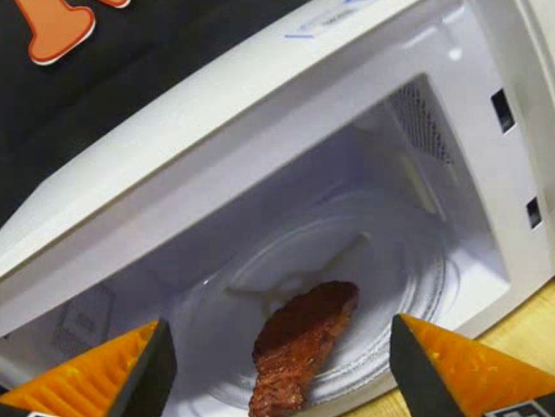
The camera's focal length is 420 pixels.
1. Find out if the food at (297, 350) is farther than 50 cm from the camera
no
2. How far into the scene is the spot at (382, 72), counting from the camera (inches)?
6.1 in
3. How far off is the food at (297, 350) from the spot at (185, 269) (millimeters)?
229 mm
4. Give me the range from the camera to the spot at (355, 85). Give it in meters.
0.154 m
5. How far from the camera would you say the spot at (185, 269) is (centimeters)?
45.6 cm
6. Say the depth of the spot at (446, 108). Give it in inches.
6.9 in
